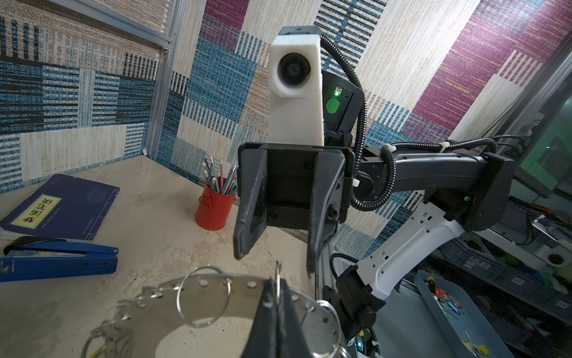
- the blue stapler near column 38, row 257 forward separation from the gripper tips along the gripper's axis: 0.168 meters
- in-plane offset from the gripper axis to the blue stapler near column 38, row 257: 0.367 meters left and 0.165 meters down
